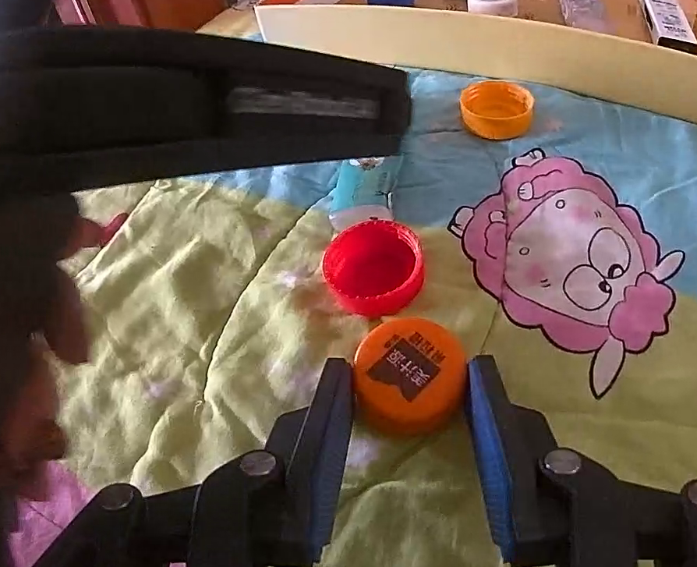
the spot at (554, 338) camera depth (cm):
12.8
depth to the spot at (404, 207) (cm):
16.8
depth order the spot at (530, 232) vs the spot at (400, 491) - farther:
spot at (530, 232)
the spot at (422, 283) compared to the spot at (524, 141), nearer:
spot at (422, 283)
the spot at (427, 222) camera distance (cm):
16.2
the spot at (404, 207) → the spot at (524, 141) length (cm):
5.7
